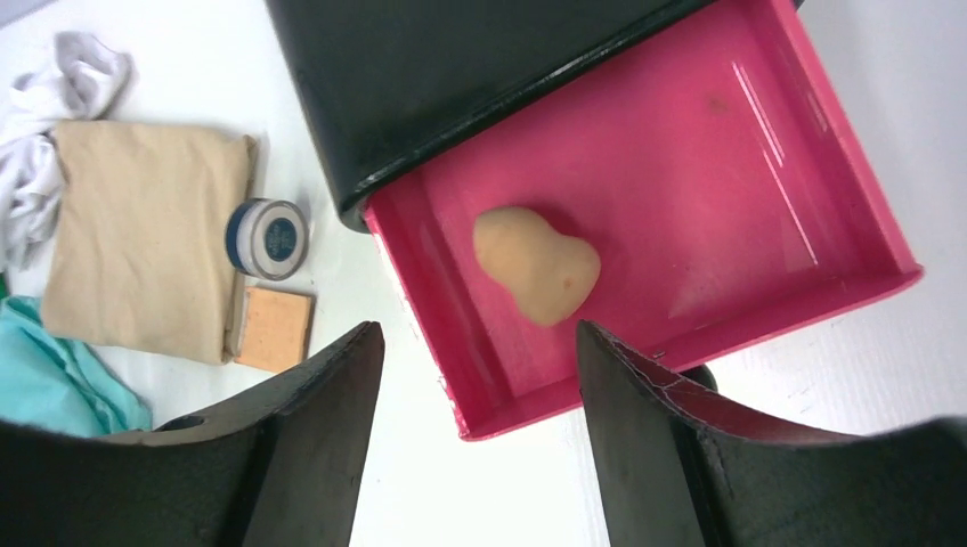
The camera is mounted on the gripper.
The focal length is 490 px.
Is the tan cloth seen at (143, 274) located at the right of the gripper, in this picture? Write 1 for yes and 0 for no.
0
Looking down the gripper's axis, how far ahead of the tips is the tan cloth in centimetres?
20.1 centimeters
